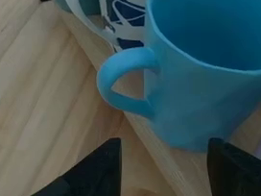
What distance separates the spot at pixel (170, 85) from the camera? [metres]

0.168 m

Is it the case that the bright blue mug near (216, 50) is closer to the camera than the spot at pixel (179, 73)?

No

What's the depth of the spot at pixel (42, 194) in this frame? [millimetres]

67 mm

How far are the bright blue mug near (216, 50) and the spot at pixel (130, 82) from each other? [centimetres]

7.1 cm

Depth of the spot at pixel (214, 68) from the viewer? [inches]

5.6 in

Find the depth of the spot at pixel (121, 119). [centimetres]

28.8 cm

